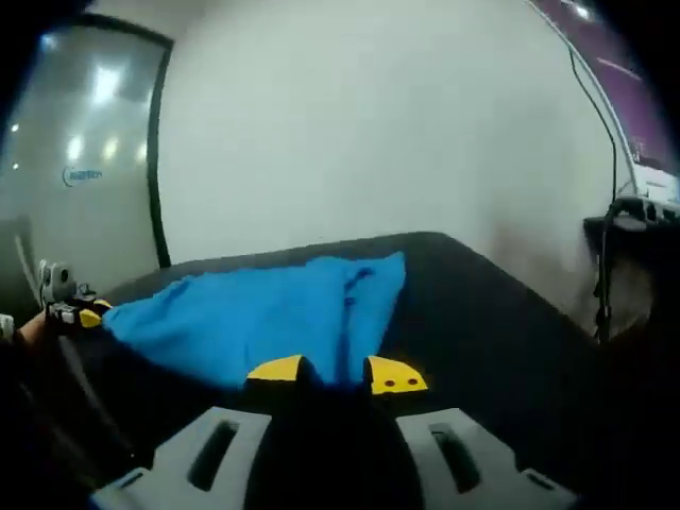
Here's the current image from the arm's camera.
**Question:** Need the farther of pixel <352, 134> and pixel <166, 132> from the camera.
**Answer:** pixel <166, 132>

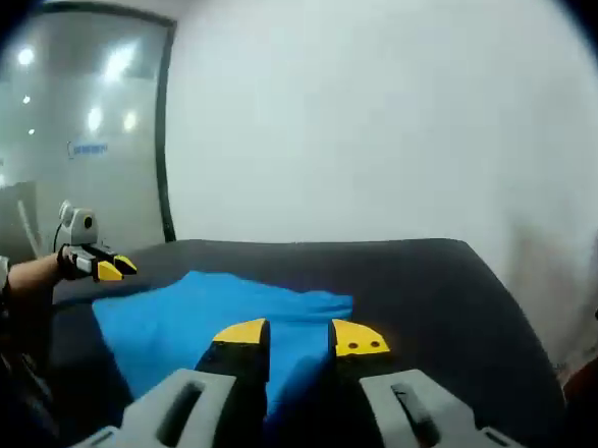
**Question:** Need the farther of pixel <355, 263> and pixel <251, 210> from the camera.
**Answer:** pixel <251, 210>

